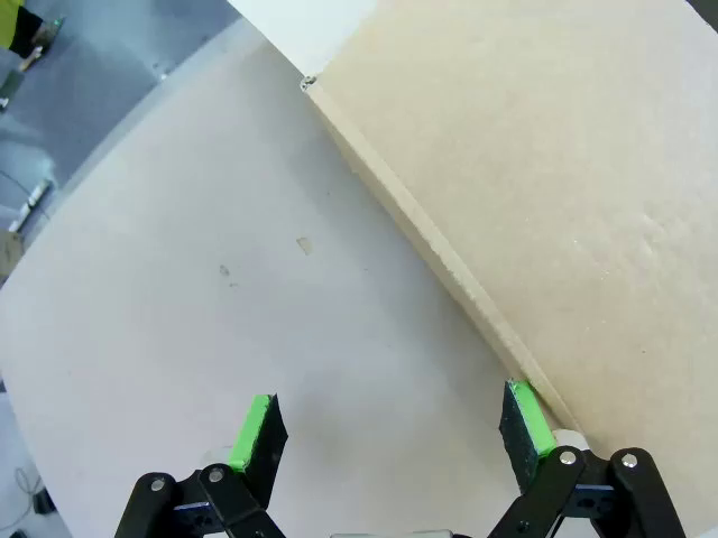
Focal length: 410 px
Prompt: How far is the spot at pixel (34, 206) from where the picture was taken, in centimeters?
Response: That's 149.9cm.

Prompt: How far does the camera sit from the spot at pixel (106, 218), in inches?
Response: The spot at pixel (106, 218) sits about 11.8in away.

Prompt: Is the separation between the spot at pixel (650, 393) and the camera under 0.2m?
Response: yes

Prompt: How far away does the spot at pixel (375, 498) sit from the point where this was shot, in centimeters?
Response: Somewhere near 23.1cm.

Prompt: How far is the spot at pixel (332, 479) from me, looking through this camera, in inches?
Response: Approximately 9.4in.

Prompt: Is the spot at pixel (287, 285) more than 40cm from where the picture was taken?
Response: no

